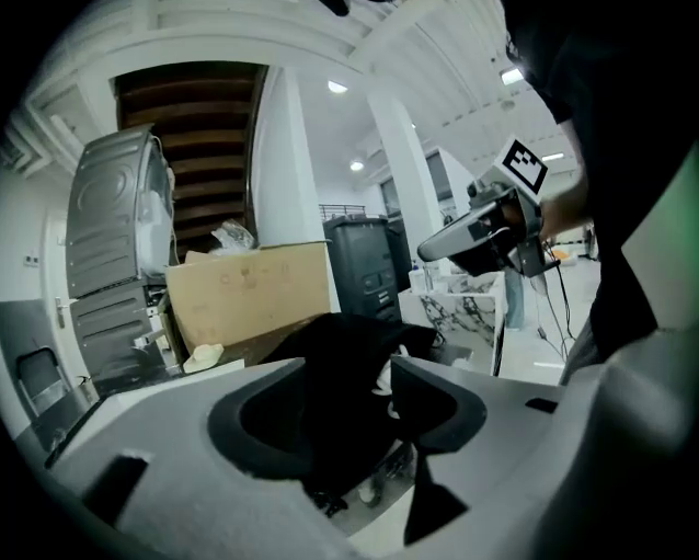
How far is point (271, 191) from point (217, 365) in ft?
4.573

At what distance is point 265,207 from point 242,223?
2.369 ft

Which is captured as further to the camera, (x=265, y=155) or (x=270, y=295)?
(x=265, y=155)

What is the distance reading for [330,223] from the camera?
3.613ft

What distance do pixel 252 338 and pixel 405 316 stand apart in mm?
712

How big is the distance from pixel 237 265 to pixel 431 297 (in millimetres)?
757

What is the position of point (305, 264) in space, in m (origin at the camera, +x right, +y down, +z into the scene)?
(-0.154, -0.053, 0.559)

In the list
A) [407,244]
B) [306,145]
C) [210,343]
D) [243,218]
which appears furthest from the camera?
[243,218]

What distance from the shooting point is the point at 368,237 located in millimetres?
1180

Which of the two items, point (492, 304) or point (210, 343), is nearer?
point (210, 343)

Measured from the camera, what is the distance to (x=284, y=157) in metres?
0.887

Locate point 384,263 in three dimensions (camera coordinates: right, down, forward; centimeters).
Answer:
(26.5, -12.7, 124.8)

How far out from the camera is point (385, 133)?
1166 mm

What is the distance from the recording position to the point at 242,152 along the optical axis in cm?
130.7

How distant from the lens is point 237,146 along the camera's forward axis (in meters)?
1.186

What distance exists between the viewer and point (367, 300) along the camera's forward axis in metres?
1.143

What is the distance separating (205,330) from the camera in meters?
0.388

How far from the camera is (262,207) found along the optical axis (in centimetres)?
167.2

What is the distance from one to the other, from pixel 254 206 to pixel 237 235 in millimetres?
1905

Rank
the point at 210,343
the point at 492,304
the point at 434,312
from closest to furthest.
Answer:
the point at 210,343 < the point at 492,304 < the point at 434,312

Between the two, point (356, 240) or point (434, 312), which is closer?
point (434, 312)

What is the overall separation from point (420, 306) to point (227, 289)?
78.1 cm

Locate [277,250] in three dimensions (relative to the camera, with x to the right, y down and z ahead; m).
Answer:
(-0.227, -0.093, 0.493)
